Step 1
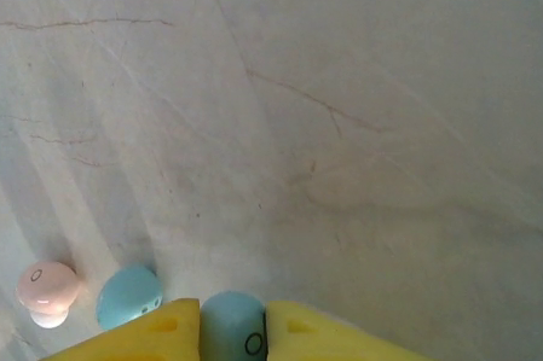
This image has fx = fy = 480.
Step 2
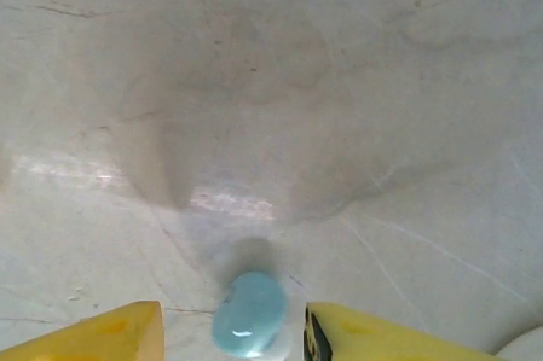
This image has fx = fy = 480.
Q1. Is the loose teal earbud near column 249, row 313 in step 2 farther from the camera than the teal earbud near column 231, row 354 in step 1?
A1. yes

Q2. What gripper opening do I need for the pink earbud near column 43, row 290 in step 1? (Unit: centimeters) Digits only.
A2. 1.9

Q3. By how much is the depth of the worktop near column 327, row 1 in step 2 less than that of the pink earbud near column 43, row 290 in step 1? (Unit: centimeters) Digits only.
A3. 5.5

